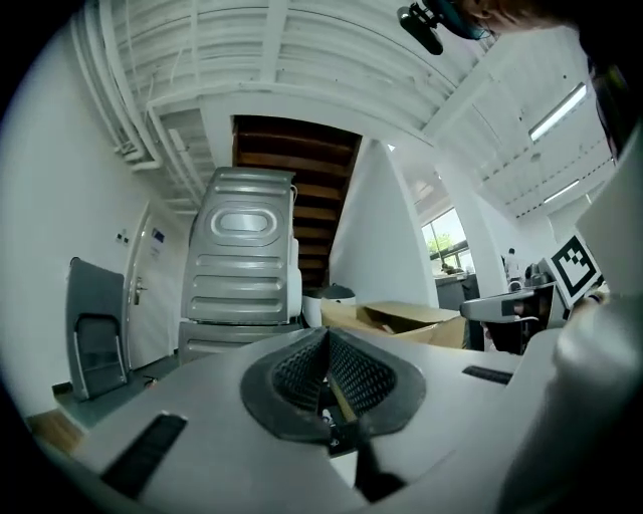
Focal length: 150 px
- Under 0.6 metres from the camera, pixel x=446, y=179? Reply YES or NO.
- NO
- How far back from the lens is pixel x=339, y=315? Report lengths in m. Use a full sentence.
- Pixel x=339, y=315 lies at roughly 0.811 metres from the camera.
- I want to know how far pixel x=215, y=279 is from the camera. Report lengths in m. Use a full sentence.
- Pixel x=215, y=279 lies at roughly 0.559 metres from the camera.
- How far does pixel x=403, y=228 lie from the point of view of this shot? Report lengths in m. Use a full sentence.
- Judging by eye, pixel x=403, y=228 is 1.023 metres from the camera.
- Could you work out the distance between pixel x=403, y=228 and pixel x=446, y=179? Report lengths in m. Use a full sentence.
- The straight-line distance between pixel x=403, y=228 and pixel x=446, y=179 is 1.107 metres.
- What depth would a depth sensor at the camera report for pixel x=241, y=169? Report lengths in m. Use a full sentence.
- Pixel x=241, y=169 is at a depth of 0.742 metres.
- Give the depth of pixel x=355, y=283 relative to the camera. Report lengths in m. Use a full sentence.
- From the lens, pixel x=355, y=283 is about 1.706 metres away.
